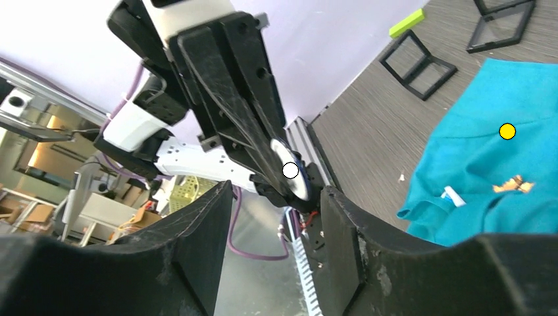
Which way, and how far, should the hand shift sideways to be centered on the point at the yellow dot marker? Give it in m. 0.273 right
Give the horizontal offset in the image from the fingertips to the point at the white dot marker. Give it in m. 0.009 right
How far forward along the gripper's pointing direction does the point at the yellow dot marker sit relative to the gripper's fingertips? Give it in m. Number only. 0.158
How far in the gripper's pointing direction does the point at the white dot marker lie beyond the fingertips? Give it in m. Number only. 0.028
